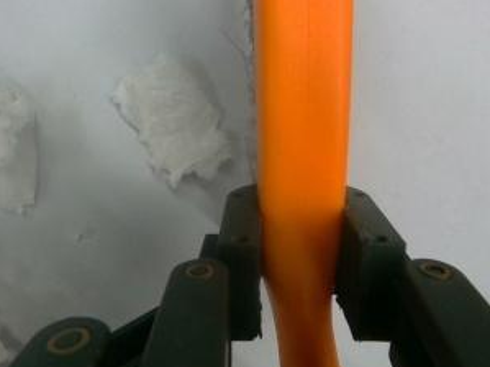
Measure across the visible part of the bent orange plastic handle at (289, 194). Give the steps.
True size: about 2.1 cm
Edge pixels: (259, 194), (343, 194)
Size in pixels = 343 - 259 = 84 px
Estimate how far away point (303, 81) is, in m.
0.08
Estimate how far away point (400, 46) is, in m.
0.18
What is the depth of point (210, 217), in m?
0.16
